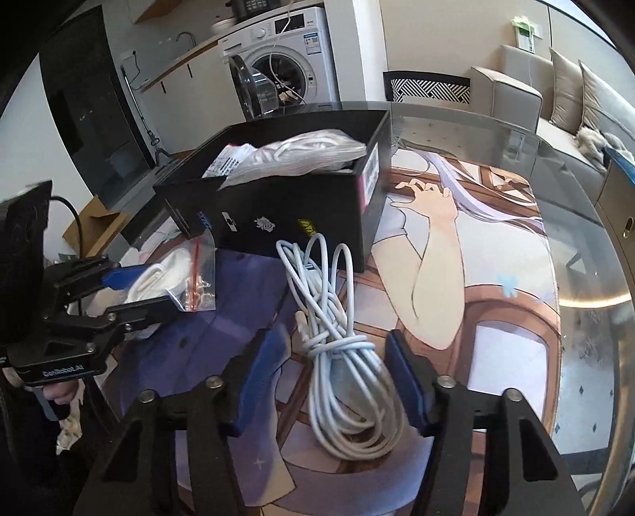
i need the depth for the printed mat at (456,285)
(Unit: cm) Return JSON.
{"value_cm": 14.3}
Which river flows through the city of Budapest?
The Danube
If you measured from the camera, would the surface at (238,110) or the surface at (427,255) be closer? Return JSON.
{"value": "surface at (427,255)"}
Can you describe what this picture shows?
Black grippers with blue tips reach over a glass table with an anime-style printed mat, where bundled and bagged white cables lie in and around an open black box, with a washing machine and a sofa behind.
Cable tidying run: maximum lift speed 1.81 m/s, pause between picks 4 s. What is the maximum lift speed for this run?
1.81 m/s
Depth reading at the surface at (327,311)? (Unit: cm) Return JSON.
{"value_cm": 12.7}
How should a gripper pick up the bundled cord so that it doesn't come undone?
Grip it around the wrapped middle
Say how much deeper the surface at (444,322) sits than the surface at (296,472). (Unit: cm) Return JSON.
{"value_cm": 3.8}
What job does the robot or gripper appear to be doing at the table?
Sorting or packing cables
